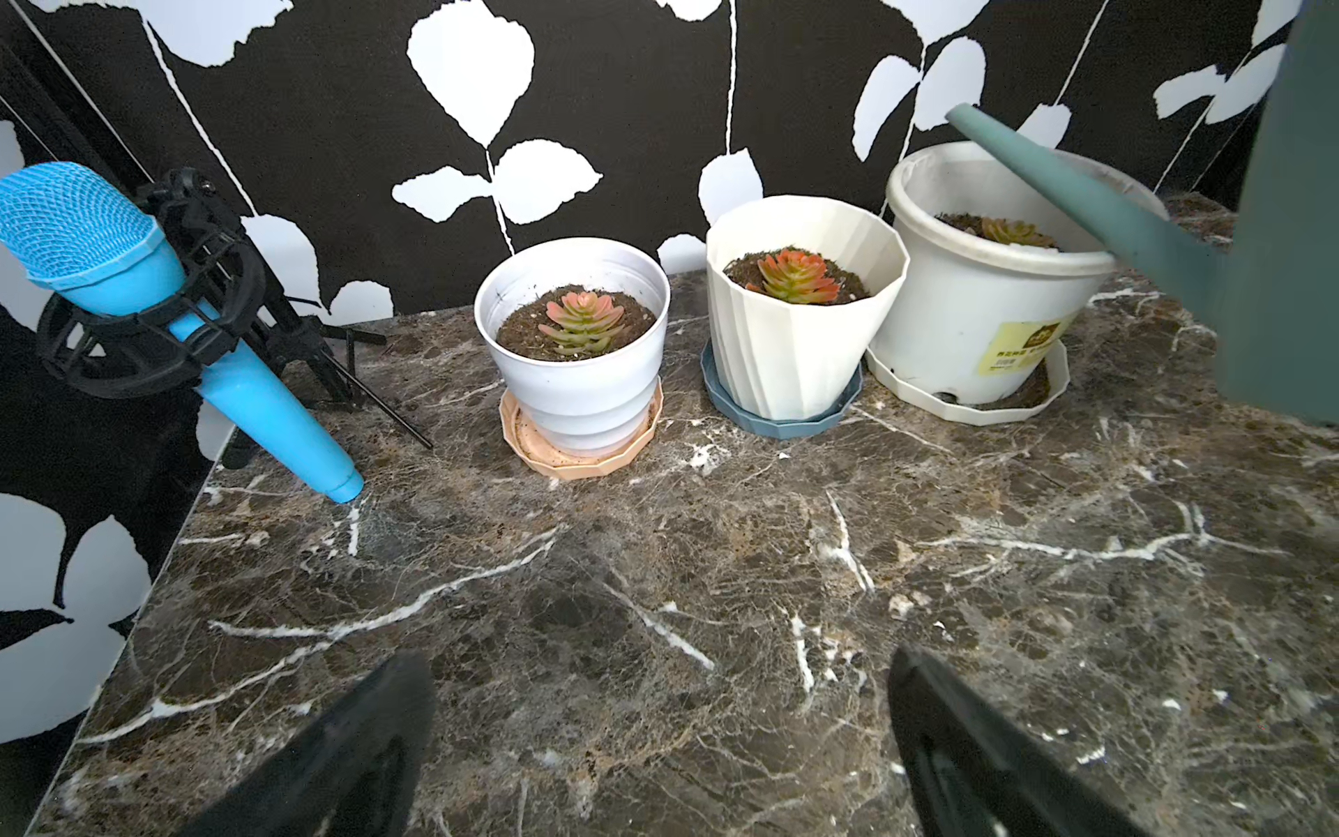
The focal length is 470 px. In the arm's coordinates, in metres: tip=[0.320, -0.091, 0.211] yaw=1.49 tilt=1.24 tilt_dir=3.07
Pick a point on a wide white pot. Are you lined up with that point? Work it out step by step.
Wide white pot: pixel (992, 300)
Going straight down, the gripper lands at: (677, 804)
Error right in the picture: about 0.221 m
Error up in the picture: about 0.235 m
Picture right, in the arm's axes = (cos(yaw), sin(yaw)) = (cos(1.49), sin(1.49)) = (0.081, 0.997)
Picture up, in the arm's axes = (-sin(yaw), cos(yaw)) = (-0.997, 0.081)
Move = error right * picture right + error up * picture up = 0.221 * (0.081, 0.997) + 0.235 * (-0.997, 0.081) = (-0.216, 0.239) m
Target = tip + move = (0.320, -0.091) + (-0.216, 0.239) = (0.104, 0.148) m
Length of the move = sqrt((-0.216)^2 + 0.239^2) = 0.322 m
Lined up (within 0.02 m)? 0.322 >= 0.02, so no
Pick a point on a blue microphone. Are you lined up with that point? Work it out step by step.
Blue microphone: pixel (123, 248)
Going straight down, the gripper lands at: (677, 804)
Error right in the picture: about -0.236 m
Error up in the picture: about 0.162 m
Picture right, in the arm's axes = (cos(yaw), sin(yaw)) = (cos(1.49), sin(1.49)) = (0.081, 0.997)
Picture up, in the arm's axes = (-sin(yaw), cos(yaw)) = (-0.997, 0.081)
Move = error right * picture right + error up * picture up = -0.236 * (0.081, 0.997) + 0.162 * (-0.997, 0.081) = (-0.181, -0.222) m
Target = tip + move = (0.320, -0.091) + (-0.181, -0.222) = (0.139, -0.313) m
Length of the move = sqrt((-0.181)^2 + (-0.222)^2) = 0.286 m
Lined up (within 0.02 m)? 0.286 >= 0.02, so no
